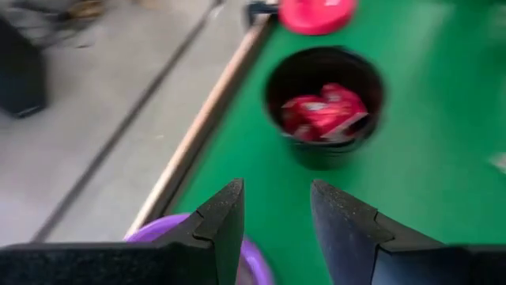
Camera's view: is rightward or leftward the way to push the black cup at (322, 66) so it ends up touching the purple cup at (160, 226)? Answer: Leftward
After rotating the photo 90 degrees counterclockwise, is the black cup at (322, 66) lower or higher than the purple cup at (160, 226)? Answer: Higher
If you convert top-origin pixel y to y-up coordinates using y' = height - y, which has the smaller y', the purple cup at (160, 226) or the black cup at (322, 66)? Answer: The purple cup
